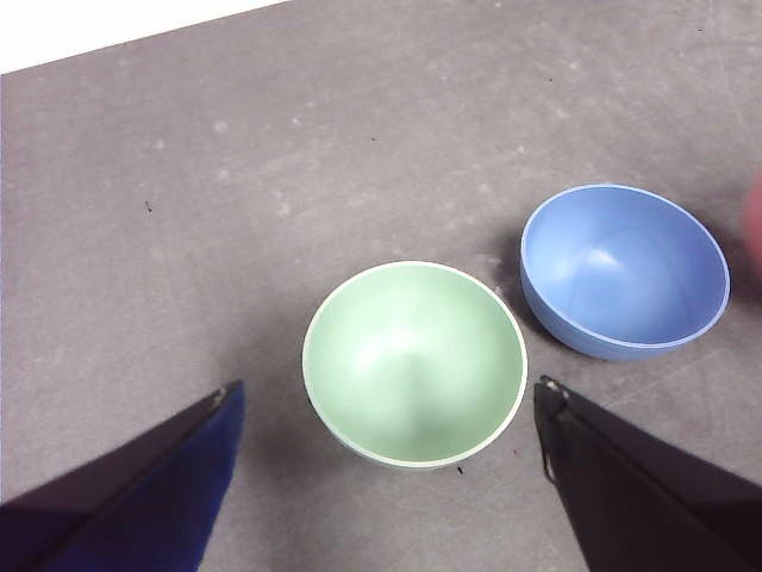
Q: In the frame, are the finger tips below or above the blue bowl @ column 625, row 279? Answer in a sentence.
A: In the frame, the finger tips are below the blue bowl @ column 625, row 279.
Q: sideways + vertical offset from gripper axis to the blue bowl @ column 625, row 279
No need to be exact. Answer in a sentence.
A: It's 20 centimeters right and 8 centimeters down in the gripper's frame.
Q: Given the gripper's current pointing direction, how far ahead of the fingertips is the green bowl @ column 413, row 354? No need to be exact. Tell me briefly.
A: Something like 27 centimeters.
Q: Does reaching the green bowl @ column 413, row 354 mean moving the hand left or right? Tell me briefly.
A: I'd say right.
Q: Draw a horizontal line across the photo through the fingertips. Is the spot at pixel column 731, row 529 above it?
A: No.
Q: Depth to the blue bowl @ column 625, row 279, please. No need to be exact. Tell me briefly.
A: That's 46 centimeters.
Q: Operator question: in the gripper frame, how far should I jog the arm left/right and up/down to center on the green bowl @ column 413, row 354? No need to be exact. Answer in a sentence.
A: It's 2 centimeters right and 13 centimeters down in the gripper's frame.
